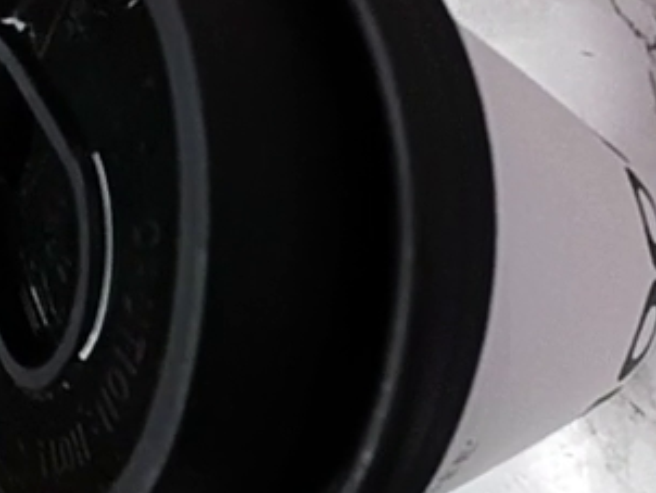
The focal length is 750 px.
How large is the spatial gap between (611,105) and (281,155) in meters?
0.12

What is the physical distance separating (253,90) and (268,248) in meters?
0.01

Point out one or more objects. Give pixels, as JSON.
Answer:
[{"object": "lid", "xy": [194, 226]}]

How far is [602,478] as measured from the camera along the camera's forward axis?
0.503ft

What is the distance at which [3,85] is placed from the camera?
0.275 feet

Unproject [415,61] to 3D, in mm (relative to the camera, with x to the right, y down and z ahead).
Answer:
(7, -15, 58)

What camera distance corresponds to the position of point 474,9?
185mm

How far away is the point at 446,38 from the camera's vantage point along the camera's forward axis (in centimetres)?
6.2

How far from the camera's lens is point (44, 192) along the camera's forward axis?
8.2cm

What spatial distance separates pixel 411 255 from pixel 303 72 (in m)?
0.02

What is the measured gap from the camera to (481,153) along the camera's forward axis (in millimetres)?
60

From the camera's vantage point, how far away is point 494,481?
0.562 feet

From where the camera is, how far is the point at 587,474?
156mm

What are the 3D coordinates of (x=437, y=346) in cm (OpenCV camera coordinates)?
(0.8, 0.7, 5.6)
